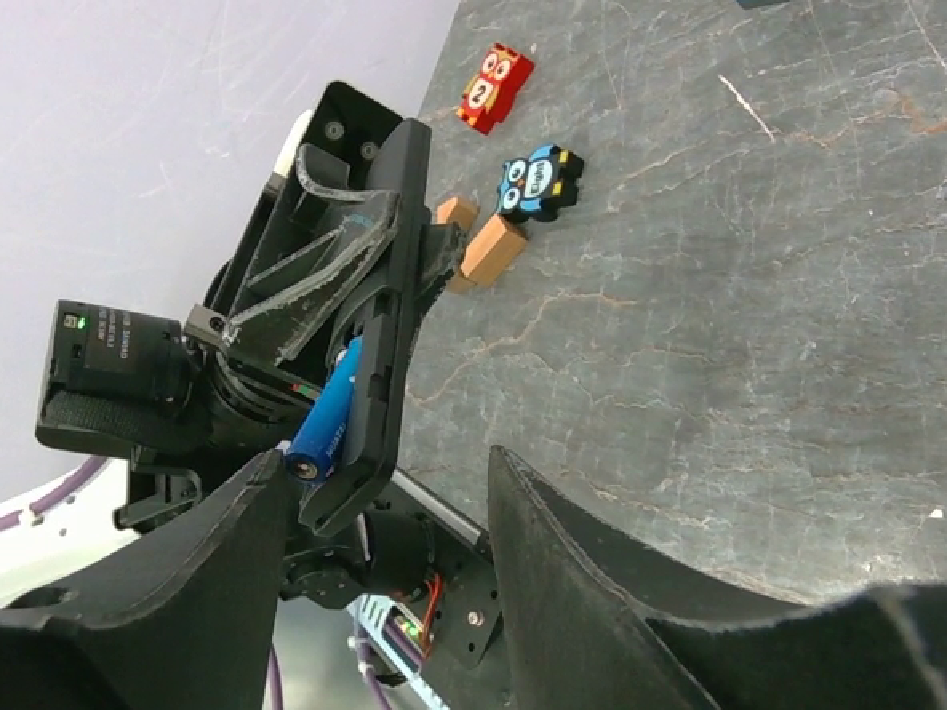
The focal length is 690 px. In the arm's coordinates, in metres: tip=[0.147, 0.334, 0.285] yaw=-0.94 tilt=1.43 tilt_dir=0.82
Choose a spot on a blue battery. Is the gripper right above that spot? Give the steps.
Blue battery: pixel (309, 456)
Where the gripper would land: (386, 465)
Error right in the image: about -0.014 m
Error up in the image: about 0.004 m
Image right, in the arm's axes = (cos(yaw), sin(yaw)) = (cos(-0.94), sin(-0.94)) = (0.590, -0.808)
Image up, in the arm's axes = (-sin(yaw), cos(yaw)) = (0.808, 0.590)
Move = error right * image right + error up * image up = -0.014 * (0.590, -0.808) + 0.004 * (0.808, 0.590) = (-0.005, 0.014) m
Target = tip + move = (0.147, 0.334) + (-0.005, 0.014) = (0.142, 0.348) m
Length of the move = sqrt((-0.005)^2 + 0.014^2) = 0.015 m
Lined up (within 0.02 m)? 0.015 < 0.02, so yes
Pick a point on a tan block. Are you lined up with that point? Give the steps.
Tan block: pixel (498, 243)
Where the gripper would land: (386, 465)
Error right in the image: about -0.176 m (measured in the arm's xy plane; from this camera angle, the point appears right of the landing spot)
Error up in the image: about 0.275 m
Image right, in the arm's axes = (cos(yaw), sin(yaw)) = (cos(-0.94), sin(-0.94)) = (0.590, -0.808)
Image up, in the arm's axes = (-sin(yaw), cos(yaw)) = (0.808, 0.590)
Move = error right * image right + error up * image up = -0.176 * (0.590, -0.808) + 0.275 * (0.808, 0.590) = (0.118, 0.304) m
Target = tip + move = (0.147, 0.334) + (0.118, 0.304) = (0.265, 0.638) m
Length of the move = sqrt(0.118^2 + 0.304^2) = 0.326 m
Lined up (within 0.02 m)? 0.326 >= 0.02, so no
